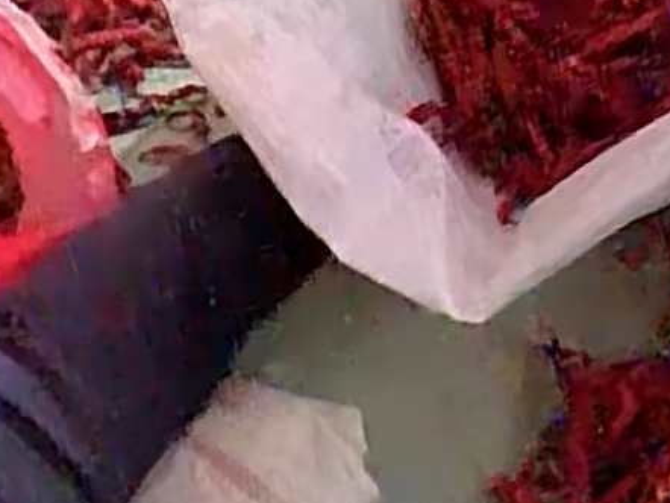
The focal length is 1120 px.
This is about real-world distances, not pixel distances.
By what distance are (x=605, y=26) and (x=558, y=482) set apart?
0.382 meters

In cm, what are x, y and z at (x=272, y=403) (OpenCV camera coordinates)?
(-3.4, 8.3, 62.6)

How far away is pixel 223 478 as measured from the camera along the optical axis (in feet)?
1.932

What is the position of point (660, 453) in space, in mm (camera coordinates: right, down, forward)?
(171, 106, 586)

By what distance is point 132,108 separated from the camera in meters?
0.975

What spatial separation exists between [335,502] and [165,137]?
46.1 centimetres

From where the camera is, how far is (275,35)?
0.680 m

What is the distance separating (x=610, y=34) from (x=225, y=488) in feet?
1.498

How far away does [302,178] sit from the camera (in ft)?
2.392

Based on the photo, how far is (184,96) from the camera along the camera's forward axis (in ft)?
3.161

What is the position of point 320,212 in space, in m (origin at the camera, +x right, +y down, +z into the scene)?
(-0.009, -0.026, 0.732)

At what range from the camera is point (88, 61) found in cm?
102.2

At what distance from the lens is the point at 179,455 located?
60.3cm

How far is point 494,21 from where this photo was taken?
854 mm

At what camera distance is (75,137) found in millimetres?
691

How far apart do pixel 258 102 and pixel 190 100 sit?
0.270m
